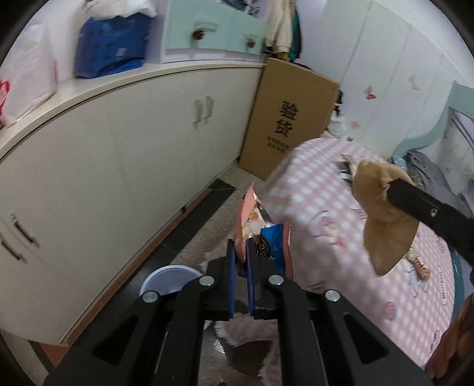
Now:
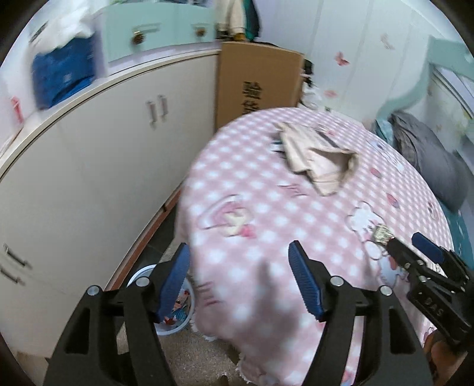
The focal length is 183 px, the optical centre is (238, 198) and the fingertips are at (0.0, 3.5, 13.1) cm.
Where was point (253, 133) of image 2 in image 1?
[323, 159]
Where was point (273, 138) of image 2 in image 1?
[338, 167]
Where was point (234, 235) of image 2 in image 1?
[333, 243]
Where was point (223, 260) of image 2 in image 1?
[331, 264]
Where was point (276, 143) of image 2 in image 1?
[343, 172]
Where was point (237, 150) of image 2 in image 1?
[316, 172]
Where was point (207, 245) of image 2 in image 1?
[318, 250]
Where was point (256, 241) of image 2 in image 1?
[347, 250]
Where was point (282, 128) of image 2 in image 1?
[348, 160]
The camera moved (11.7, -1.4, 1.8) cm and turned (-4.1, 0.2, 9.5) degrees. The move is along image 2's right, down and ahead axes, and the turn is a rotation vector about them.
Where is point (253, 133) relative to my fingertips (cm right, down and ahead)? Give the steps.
Match in image 1: (323, 159)
Lens distortion: too large to triangulate
Depth by eye ≈ 28.9 cm
Right of the camera ≈ 2.4 cm
Down from the camera ≈ -10.7 cm
From the fingertips = (right, down, depth) - fingertips = (2.4, -10.7, 28.9) - (0.0, 3.5, 13.1) = (2.4, -14.2, 15.8) cm
Between the fingers? no
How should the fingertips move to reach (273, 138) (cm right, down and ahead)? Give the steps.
Match in image 1: (338, 167)
Lens distortion: too large to triangulate
Depth by eye ≈ 28.4 cm
Right of the camera ≈ 5.7 cm
Down from the camera ≈ -9.7 cm
From the fingertips = (right, down, depth) - fingertips = (5.7, -9.7, 28.4) - (0.0, 3.5, 13.1) = (5.7, -13.2, 15.3) cm
Between the fingers? no
